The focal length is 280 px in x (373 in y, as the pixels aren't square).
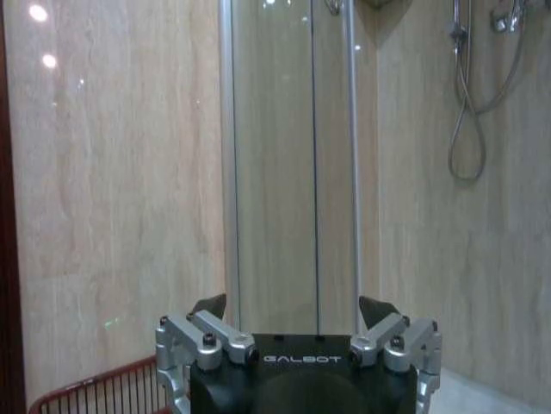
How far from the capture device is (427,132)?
1227 millimetres

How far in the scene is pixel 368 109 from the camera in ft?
4.470

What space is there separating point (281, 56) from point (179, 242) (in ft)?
1.596

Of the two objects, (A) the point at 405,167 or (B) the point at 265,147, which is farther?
(A) the point at 405,167

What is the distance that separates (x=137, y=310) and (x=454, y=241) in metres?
1.176

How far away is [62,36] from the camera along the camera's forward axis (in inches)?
26.23

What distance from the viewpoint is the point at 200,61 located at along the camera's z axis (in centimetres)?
86.4

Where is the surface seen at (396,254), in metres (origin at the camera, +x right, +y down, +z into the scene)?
(0.560, 0.165, 1.352)

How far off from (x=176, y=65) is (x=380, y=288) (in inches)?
46.38

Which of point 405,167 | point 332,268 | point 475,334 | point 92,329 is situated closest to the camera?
point 332,268

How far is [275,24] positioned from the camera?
0.729 metres

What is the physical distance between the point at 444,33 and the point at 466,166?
42.7 cm

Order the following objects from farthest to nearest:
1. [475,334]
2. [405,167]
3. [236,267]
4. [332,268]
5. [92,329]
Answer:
[405,167]
[475,334]
[236,267]
[92,329]
[332,268]

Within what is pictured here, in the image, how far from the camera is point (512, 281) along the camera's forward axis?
1.007 metres

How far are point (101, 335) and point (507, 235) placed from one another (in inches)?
52.29

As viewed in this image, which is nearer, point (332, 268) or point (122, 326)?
point (332, 268)

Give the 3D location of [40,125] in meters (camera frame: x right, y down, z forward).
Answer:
(-0.549, -0.141, 0.644)

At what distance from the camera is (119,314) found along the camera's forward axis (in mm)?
737

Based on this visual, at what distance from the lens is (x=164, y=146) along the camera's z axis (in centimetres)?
80.3

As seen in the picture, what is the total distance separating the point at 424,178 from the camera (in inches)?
49.01

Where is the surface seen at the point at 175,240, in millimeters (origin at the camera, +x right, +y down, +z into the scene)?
(-306, 70, 823)

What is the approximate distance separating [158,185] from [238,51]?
1.316ft
